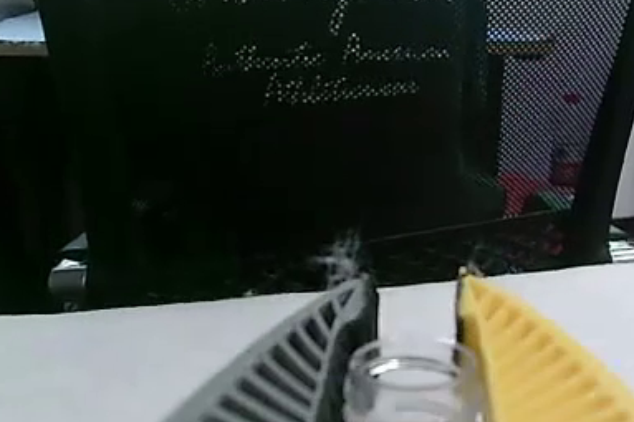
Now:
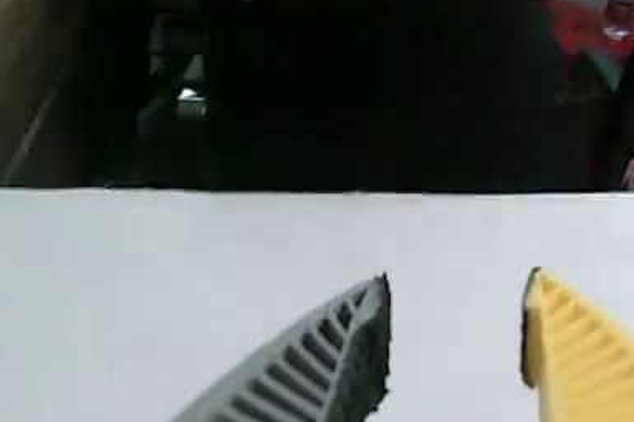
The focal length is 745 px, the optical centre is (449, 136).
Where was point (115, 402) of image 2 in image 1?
out of view
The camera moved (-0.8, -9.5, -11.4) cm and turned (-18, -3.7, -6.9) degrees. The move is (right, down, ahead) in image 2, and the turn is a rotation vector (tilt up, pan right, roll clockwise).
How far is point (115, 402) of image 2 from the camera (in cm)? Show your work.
Match in image 1: out of view, so can't triangulate
Depth by eye ≈ 36.4 cm
